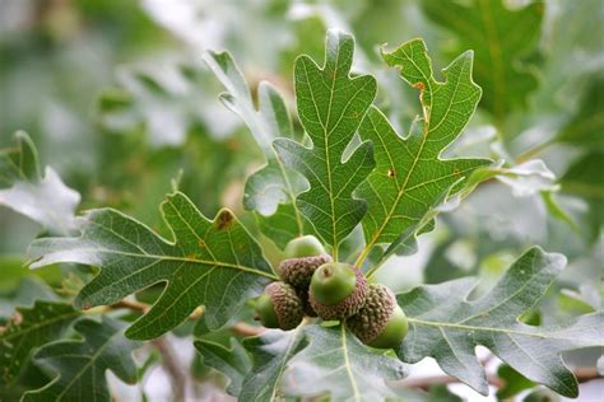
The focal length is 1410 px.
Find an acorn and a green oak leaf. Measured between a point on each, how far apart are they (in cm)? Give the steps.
Acorn: at (380, 319), depth: about 46.3 cm
Green oak leaf: at (154, 261), depth: about 46.8 cm
Offset across the image: about 7.7 cm
Depth offset = 46.8 - 46.3 = 0.5 cm
Total distance = sqrt(offset across the image^2 + depth offset^2) = sqrt(7.7^2 + 0.5^2) = 7.7 cm
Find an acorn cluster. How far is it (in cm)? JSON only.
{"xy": [330, 297], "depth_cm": 45.3}
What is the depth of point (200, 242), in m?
0.472
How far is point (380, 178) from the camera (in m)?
0.471
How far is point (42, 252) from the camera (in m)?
0.454
